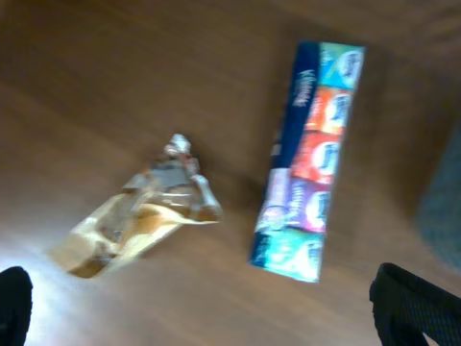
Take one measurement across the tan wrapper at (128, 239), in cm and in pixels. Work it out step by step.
Physical size ≈ 17.5 cm
Endpoints: (87, 277), (199, 175)
Apparent size = √((199 - 87)² + (277 - 175)²) = 151 px
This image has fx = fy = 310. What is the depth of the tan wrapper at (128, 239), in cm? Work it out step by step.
Distance from the camera = focal length × physical size / apparent size = 310 × 17.5 / 151 = 35.9 cm
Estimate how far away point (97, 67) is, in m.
0.459
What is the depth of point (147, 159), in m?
0.430
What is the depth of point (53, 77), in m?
0.468
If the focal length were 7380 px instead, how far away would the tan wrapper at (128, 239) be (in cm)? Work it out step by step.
Distance from the camera = focal length × physical size / apparent size = 7380 × 17.5 / 151 = 855.3 cm
